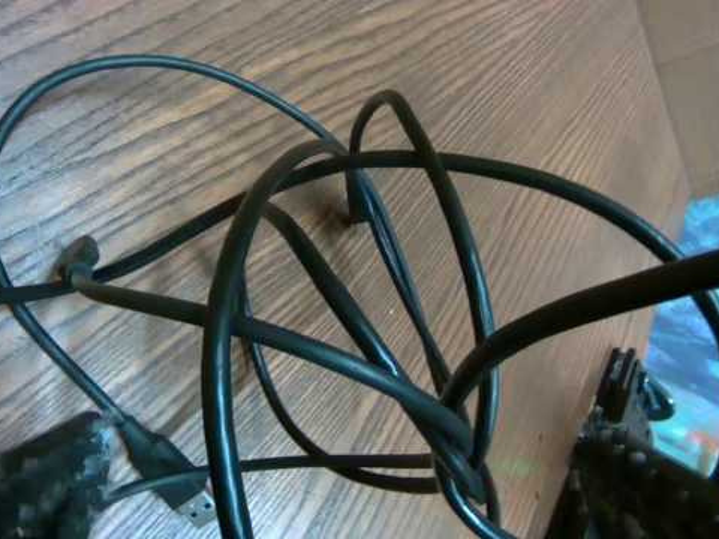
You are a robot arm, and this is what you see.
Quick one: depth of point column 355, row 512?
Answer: 23.7 cm
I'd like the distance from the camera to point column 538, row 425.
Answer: 36.1 cm
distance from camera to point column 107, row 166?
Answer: 17.3 cm
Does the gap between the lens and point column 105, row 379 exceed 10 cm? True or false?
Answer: True
